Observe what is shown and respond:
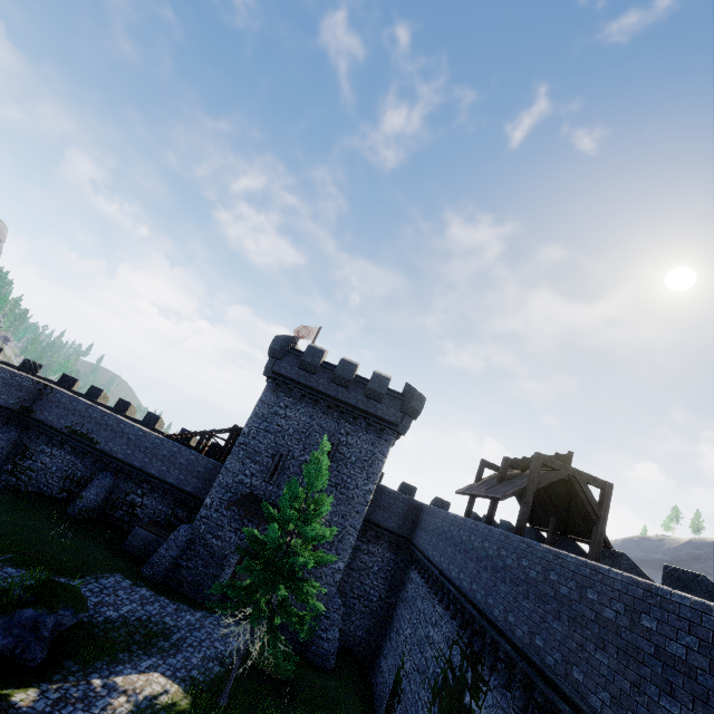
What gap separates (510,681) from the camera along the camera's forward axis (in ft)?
31.9

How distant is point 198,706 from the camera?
13.2 metres

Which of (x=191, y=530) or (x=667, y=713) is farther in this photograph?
(x=191, y=530)

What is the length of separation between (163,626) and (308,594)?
9.22 m

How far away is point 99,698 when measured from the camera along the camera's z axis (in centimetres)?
1173

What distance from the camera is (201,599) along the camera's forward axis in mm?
20969

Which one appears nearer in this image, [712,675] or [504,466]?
[712,675]

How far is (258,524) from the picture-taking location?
865 inches

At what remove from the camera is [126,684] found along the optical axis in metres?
12.8

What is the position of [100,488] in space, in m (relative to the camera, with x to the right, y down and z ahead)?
(-18.38, 9.41, 25.62)

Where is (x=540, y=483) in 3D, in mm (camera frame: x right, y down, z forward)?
(7133, 4921, 13875)

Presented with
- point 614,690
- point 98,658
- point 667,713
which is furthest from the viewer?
point 98,658

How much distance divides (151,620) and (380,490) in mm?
14845

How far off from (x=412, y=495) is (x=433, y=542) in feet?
34.3

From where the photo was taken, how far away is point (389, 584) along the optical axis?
80.1 feet

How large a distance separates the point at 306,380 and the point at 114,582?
1507cm

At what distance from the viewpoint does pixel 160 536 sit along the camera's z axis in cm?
2347

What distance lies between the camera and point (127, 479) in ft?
87.0

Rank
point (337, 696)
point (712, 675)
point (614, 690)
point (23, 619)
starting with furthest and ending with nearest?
1. point (337, 696)
2. point (23, 619)
3. point (614, 690)
4. point (712, 675)

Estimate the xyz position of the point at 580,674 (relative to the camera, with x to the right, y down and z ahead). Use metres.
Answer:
(4.46, 6.33, 7.12)

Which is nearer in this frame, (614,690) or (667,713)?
(667,713)

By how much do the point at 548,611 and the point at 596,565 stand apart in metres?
1.95

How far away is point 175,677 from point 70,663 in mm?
3797
